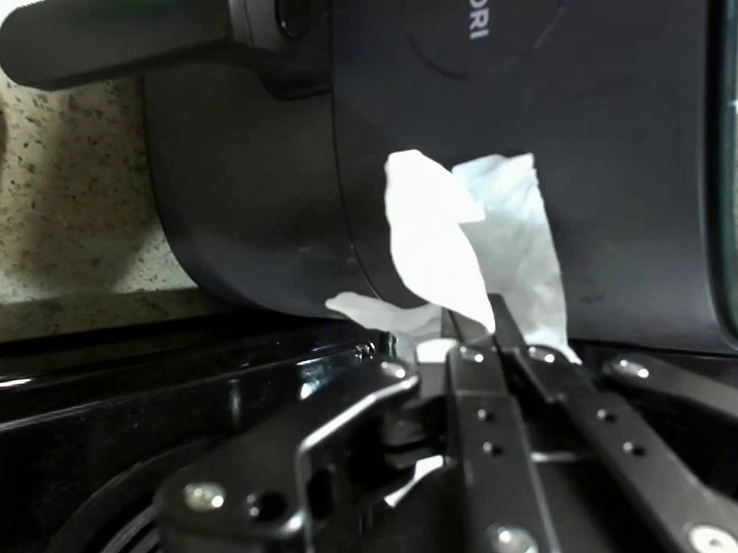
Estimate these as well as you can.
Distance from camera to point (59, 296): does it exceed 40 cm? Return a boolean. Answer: false
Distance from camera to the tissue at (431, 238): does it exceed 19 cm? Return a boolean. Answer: false
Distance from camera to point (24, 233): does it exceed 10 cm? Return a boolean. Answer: true
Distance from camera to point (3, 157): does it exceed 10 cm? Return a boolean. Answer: true
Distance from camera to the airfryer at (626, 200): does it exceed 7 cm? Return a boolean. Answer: true
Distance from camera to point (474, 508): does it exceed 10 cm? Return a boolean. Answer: false
